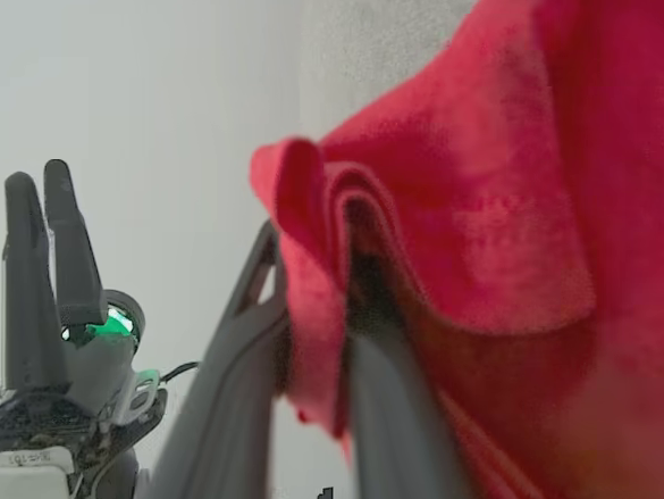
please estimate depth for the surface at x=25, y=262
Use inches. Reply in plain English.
It's 8.5 in away.
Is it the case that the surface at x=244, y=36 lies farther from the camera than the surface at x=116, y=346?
yes
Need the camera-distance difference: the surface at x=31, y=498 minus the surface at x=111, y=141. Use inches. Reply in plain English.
Close to -19.8 in.
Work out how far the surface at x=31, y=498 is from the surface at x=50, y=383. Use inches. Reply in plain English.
Just about 1.7 in.
